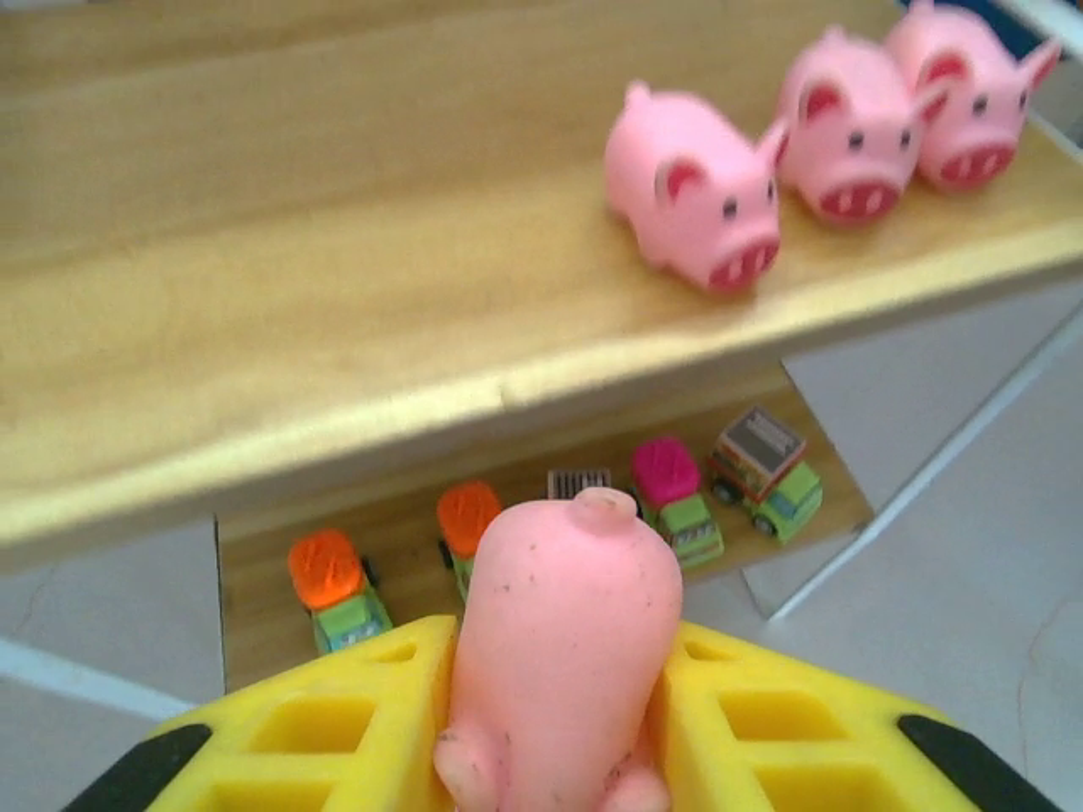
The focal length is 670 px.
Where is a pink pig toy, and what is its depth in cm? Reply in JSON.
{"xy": [572, 604], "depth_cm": 7.5}
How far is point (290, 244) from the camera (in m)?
0.156
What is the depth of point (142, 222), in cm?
16.0
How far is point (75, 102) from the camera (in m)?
0.187
